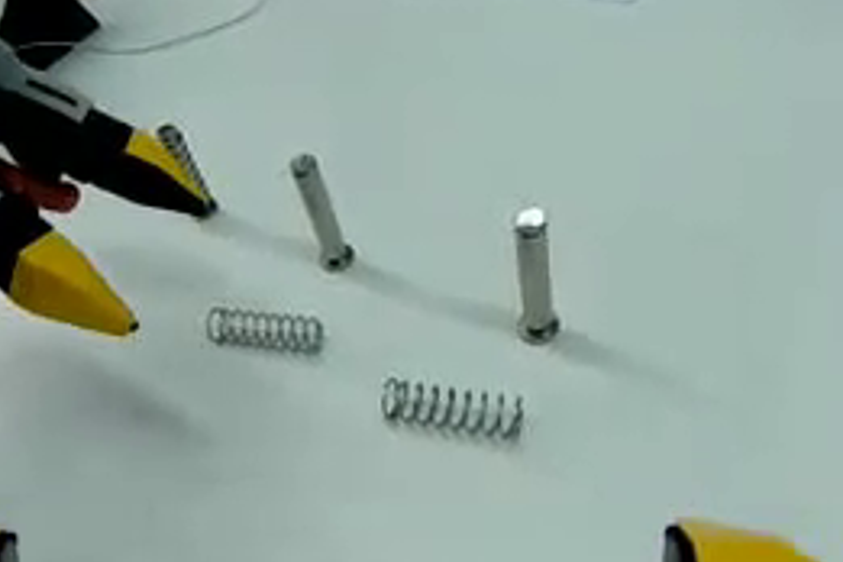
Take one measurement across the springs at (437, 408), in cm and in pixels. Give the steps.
True span ≈ 5.3 cm
Edges: (383, 401), (524, 421)
Apparent span = √((524 − 383)² + (421 − 401)²) = 142 px
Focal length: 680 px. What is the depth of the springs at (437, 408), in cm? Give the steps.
Distance = focal length × true span ÷ apparent span = 680 × 5.3 ÷ 142 = 25.4 cm
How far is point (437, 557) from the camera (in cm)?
20.1
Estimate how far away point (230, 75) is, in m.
0.521
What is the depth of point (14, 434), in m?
0.287
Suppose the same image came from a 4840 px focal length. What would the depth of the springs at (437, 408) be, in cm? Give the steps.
Distance = focal length × true span ÷ apparent span = 4840 × 5.3 ÷ 142 = 180.6 cm
